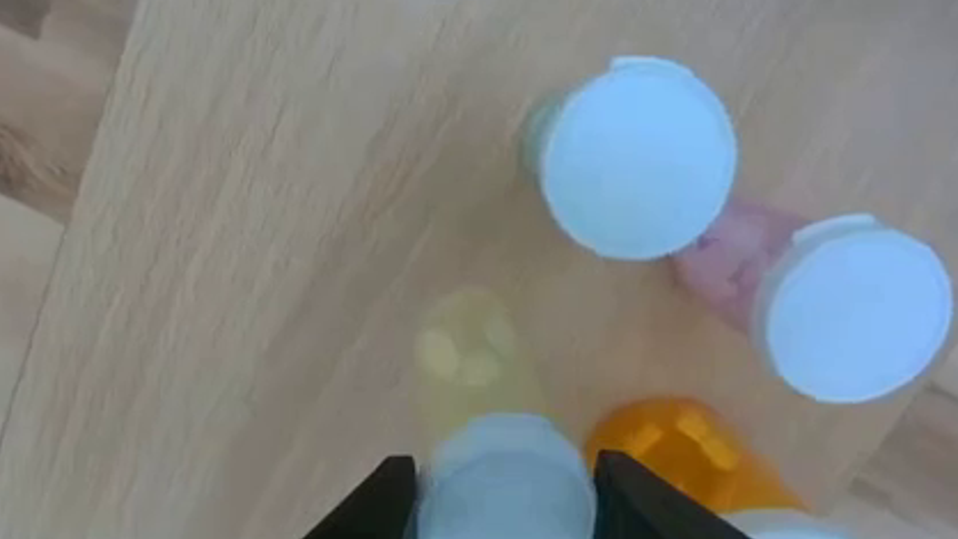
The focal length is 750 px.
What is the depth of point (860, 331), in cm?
10.7
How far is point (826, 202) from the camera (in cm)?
16.6
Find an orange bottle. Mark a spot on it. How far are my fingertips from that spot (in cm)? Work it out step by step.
Where the fingertips would meet: at (490, 487), depth: about 10.9 cm
Orange bottle: at (665, 430), depth: about 17.1 cm
Ahead = object depth - fingertip depth = 17.1 - 10.9 = 6.2 cm
Right of the fingertips: about 4.6 cm
Down from the fingertips: about -0.3 cm
Distance = sqrt(ahead^2 + right^2 + down^2) = sqrt(6.2^2 + 4.6^2 + (-0.3)^2) = 7.7 cm
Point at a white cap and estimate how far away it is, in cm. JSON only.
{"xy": [507, 514], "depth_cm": 9.9}
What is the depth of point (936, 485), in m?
0.235
